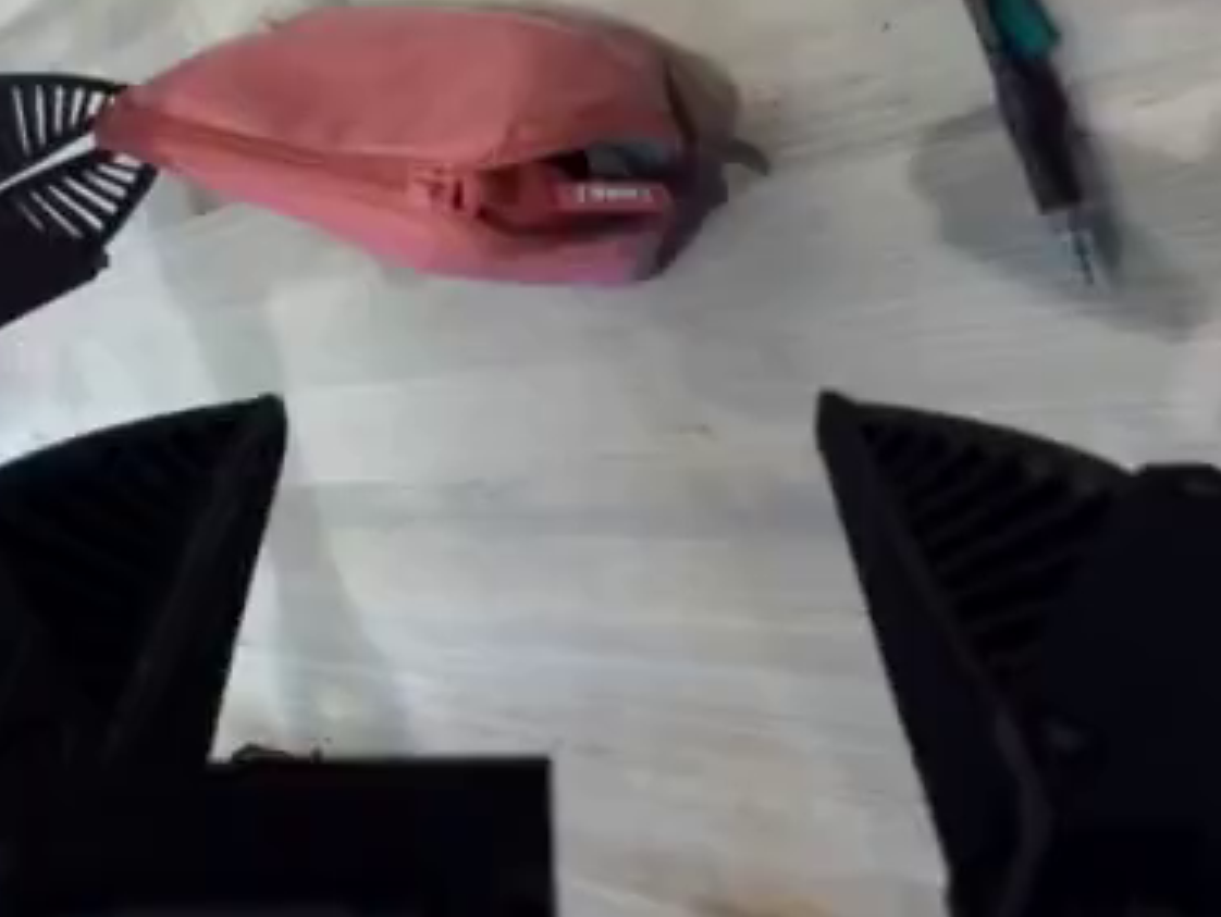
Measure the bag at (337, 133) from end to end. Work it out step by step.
Actual span ≈ 21.2 cm
Endpoints: (103, 116), (709, 160)
Span in pixels = √((709 − 103)² + (160 − 116)²) = 608 px
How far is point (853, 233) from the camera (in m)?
0.339
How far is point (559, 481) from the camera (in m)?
0.447
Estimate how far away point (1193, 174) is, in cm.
27.5
